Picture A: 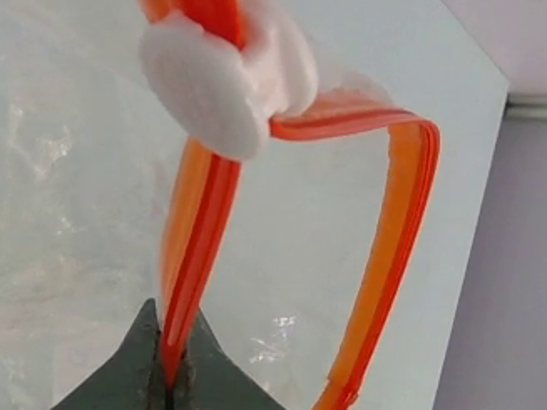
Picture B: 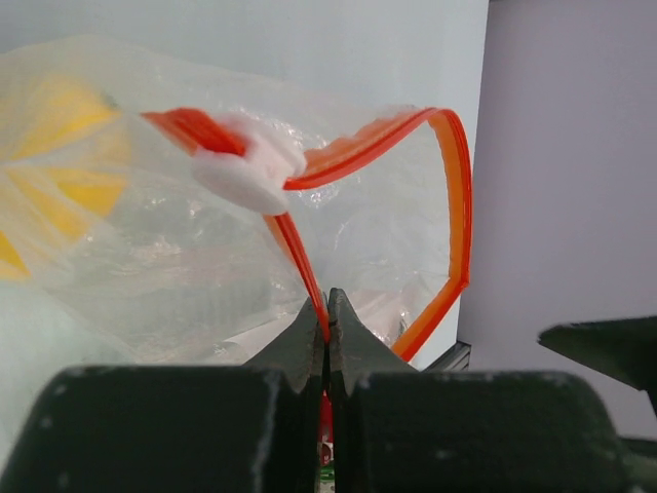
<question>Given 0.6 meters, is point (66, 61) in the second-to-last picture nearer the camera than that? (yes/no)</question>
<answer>Yes.</answer>
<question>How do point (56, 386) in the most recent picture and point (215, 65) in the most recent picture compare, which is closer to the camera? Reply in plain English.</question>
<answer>For point (56, 386) in the most recent picture versus point (215, 65) in the most recent picture, closer to the camera is point (56, 386) in the most recent picture.</answer>
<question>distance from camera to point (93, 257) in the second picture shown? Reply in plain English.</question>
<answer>From the lens, point (93, 257) in the second picture shown is about 0.26 meters away.</answer>
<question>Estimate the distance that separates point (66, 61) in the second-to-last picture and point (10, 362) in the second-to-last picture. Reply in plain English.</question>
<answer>Measured point to point, point (66, 61) in the second-to-last picture and point (10, 362) in the second-to-last picture are 0.17 meters apart.</answer>
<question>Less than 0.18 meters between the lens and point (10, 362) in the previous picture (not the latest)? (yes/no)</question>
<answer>No.</answer>
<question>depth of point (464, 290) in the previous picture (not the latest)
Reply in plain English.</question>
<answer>The camera's distance to point (464, 290) in the previous picture (not the latest) comes out to 0.99 meters.</answer>
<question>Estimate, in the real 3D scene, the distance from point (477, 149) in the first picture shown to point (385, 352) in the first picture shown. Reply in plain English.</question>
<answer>The vector from point (477, 149) in the first picture shown to point (385, 352) in the first picture shown has a length of 0.30 meters.</answer>
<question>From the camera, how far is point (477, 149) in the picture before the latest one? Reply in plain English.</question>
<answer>The z-distance from the camera to point (477, 149) in the picture before the latest one is 0.88 meters.</answer>
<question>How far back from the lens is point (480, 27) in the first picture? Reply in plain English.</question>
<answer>Point (480, 27) in the first picture sits 0.80 meters from the camera.</answer>
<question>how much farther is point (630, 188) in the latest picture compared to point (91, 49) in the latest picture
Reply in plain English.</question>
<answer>Measured from the camera, point (630, 188) in the latest picture sits behind point (91, 49) in the latest picture by 0.44 meters.</answer>
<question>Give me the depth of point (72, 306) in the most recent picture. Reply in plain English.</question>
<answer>From the lens, point (72, 306) in the most recent picture is about 0.26 meters away.</answer>
